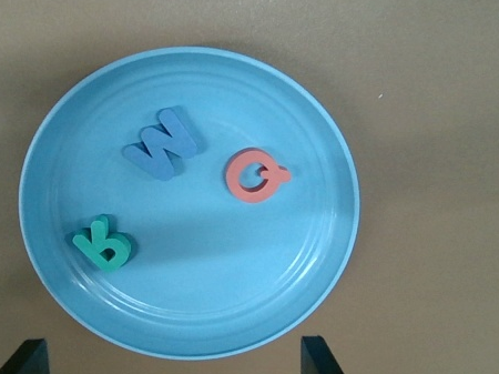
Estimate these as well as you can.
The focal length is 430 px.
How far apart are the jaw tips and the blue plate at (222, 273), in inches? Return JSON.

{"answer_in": 4.8}

